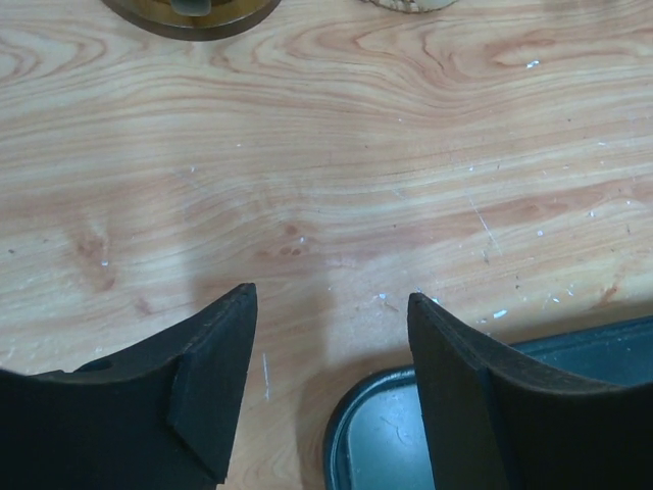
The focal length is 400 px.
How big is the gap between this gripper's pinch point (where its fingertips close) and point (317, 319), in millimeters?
55

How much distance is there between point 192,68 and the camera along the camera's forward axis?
196 millimetres

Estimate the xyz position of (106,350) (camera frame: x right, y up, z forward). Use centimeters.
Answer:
(-10.3, -4.6, 17.9)

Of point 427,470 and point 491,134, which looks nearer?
point 427,470

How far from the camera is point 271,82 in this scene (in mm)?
204

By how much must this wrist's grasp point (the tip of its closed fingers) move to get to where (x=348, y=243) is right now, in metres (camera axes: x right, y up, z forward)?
(0.009, 0.021, 0.058)

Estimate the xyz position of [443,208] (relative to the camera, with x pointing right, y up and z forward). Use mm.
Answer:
(61, 22, 220)

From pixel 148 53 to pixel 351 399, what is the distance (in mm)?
197

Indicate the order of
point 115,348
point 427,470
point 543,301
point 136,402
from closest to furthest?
point 136,402 < point 115,348 < point 427,470 < point 543,301

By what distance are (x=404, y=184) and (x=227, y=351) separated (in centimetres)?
14.2

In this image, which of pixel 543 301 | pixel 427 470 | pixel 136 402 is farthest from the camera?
pixel 543 301

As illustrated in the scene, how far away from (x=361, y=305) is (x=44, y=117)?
6.85 inches

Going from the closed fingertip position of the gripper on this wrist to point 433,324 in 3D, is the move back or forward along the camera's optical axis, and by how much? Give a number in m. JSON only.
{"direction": "back", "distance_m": 0.041}

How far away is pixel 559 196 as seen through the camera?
237 mm

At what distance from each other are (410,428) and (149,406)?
173 millimetres

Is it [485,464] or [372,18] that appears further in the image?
[372,18]

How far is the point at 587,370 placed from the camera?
23.1cm

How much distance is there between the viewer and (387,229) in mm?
212

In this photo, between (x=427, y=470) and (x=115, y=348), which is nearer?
(x=115, y=348)

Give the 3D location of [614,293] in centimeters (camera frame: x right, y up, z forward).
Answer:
(17.2, -2.7, 24.1)

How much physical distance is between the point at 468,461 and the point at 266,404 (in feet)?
0.43

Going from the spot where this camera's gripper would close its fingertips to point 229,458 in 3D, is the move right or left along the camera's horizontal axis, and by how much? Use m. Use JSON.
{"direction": "left", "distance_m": 0.029}

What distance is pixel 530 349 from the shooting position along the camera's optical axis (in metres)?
0.20

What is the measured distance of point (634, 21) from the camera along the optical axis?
259mm

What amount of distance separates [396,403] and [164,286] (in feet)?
0.42

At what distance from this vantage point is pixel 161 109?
0.19m

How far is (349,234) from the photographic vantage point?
208 mm
